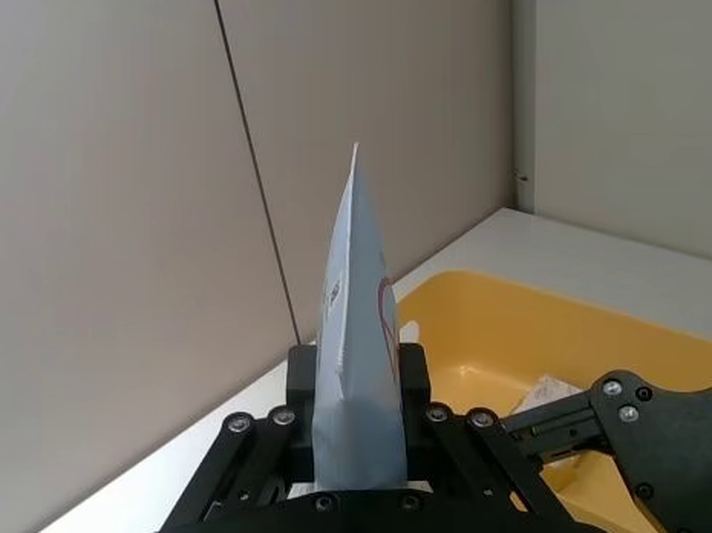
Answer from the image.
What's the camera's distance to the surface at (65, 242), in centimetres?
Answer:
47.5 cm.
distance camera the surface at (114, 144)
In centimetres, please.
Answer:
48.5 cm.
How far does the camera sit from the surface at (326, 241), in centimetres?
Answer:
71.2 cm.
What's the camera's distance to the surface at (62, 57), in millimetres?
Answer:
437 mm.
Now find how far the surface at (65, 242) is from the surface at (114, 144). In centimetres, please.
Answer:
8.8 cm.
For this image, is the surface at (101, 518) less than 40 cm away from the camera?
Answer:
No.
